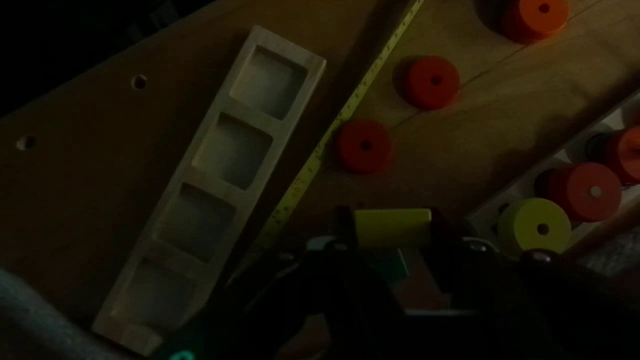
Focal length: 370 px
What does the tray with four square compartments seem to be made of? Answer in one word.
Wood
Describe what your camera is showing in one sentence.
In dim light, a gripper is near a yellow block above a wooden table that has a tray with four compartments, a yellow measuring tape, and several red, orange and yellow round pieces, some of them on a rack at the right.
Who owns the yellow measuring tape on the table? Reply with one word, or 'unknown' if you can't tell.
Unknown
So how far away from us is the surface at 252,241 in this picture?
Somewhere near 0.240 meters.
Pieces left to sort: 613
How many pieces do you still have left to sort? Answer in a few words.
613 pieces
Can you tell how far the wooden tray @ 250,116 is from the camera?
The camera is 0.237 meters from the wooden tray @ 250,116.
